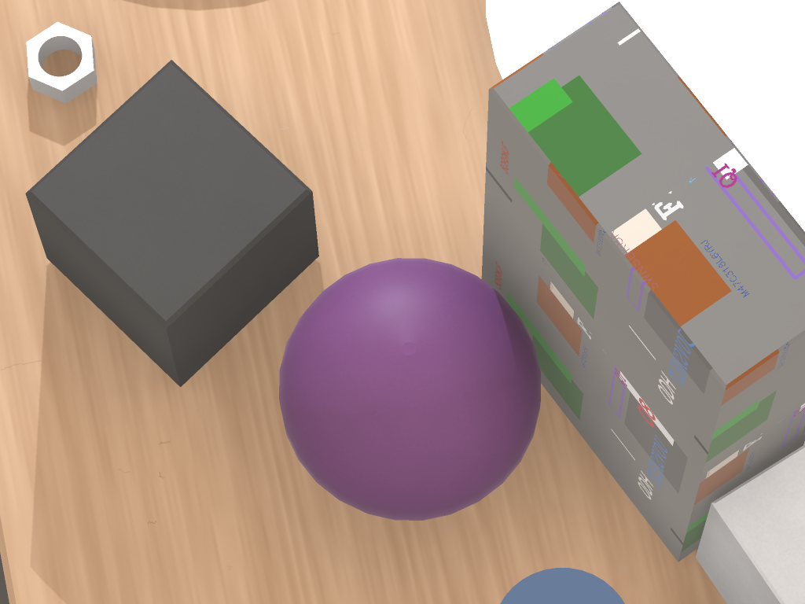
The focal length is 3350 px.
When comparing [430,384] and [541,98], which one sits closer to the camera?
[541,98]

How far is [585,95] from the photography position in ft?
2.669

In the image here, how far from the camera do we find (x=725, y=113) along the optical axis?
3.231 ft

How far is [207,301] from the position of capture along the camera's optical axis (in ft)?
3.026

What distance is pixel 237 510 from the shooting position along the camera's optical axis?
95.2 centimetres

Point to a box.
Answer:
(646, 272)

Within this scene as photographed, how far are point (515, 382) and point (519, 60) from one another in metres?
0.121

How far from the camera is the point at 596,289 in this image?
0.840 m

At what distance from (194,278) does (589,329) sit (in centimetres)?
11.5

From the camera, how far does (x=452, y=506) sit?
91.1cm

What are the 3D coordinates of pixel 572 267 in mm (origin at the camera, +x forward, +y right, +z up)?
(848, 43, 9)

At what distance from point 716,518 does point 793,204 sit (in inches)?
4.61

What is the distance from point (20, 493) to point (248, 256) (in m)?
0.100

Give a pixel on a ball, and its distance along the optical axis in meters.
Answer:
(409, 389), 0.888 meters

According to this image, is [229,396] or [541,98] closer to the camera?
[541,98]

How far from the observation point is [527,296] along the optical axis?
0.912 m

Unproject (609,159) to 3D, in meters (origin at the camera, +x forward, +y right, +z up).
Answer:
(0.808, 0.050, 0.034)

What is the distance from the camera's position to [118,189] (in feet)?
3.029

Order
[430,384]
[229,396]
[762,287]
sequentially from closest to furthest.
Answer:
[762,287]
[430,384]
[229,396]
